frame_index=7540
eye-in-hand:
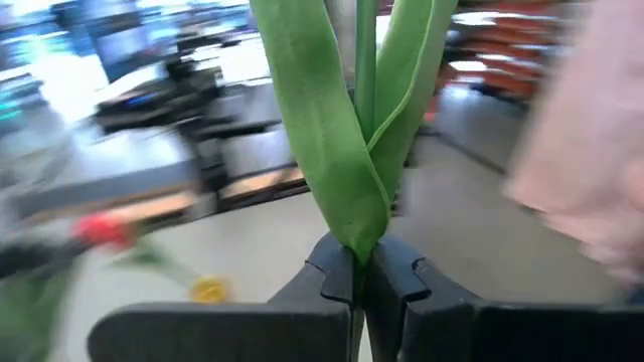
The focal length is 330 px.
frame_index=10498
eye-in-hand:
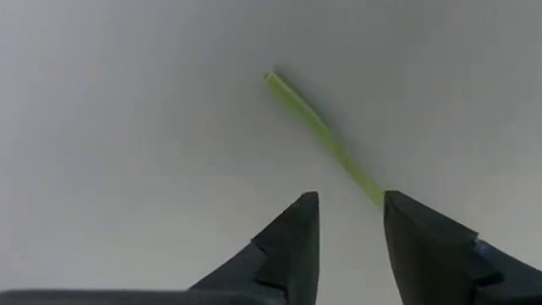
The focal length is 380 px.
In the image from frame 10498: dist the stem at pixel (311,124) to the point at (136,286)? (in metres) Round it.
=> 0.1m
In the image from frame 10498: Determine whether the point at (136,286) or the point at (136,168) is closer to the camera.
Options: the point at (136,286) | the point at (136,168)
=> the point at (136,168)
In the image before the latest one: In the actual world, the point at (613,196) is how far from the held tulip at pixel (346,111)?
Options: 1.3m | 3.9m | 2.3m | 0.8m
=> 2.3m
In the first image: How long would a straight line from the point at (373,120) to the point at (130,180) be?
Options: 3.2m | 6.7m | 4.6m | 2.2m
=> 3.2m
